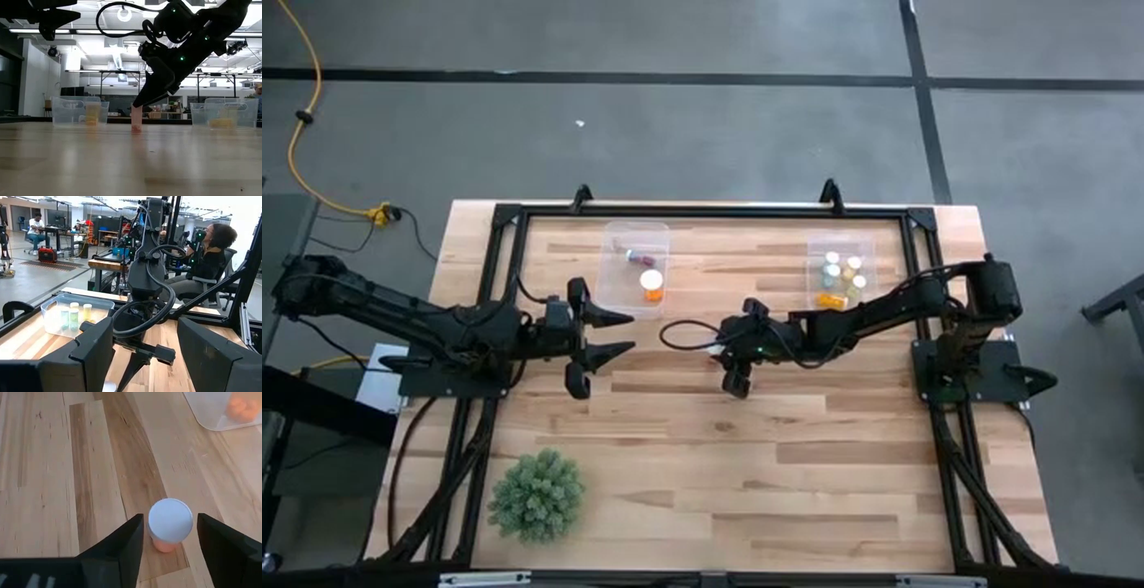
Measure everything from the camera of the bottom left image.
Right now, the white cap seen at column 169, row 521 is 0.010 m from the gripper tips.
